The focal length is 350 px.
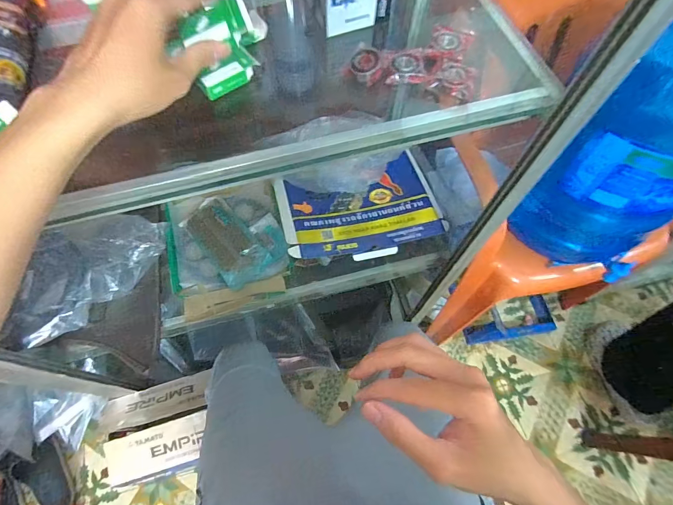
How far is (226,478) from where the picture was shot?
1.535ft

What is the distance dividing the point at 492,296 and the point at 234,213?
1.894 feet

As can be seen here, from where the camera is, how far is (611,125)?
500 mm

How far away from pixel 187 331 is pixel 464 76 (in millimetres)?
803

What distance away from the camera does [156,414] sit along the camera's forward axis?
29.89 inches

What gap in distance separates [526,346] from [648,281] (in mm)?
412

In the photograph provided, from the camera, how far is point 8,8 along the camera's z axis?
381mm

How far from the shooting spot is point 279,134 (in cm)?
68.2

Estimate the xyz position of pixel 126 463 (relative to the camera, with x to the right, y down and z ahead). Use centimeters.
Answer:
(-45.7, 45.9, 71.1)

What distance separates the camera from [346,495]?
18.30 inches

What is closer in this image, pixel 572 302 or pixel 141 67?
pixel 141 67

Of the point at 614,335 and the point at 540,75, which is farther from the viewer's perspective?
the point at 614,335

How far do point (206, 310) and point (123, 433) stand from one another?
0.400m

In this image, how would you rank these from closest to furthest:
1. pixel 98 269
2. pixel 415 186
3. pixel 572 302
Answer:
pixel 98 269 → pixel 415 186 → pixel 572 302

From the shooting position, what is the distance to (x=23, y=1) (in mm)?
415

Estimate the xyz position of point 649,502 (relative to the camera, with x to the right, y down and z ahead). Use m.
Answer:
(0.739, 0.596, 0.861)

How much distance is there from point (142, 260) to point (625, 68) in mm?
721

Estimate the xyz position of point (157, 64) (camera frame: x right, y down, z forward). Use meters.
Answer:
(-0.142, -0.147, 0.280)

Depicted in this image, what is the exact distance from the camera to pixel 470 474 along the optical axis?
243 mm

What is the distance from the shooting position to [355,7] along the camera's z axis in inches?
15.90

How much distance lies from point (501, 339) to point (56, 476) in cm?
126.0

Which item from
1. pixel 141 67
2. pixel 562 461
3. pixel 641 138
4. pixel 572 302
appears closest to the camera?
pixel 141 67

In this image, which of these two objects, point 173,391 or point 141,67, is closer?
point 141,67
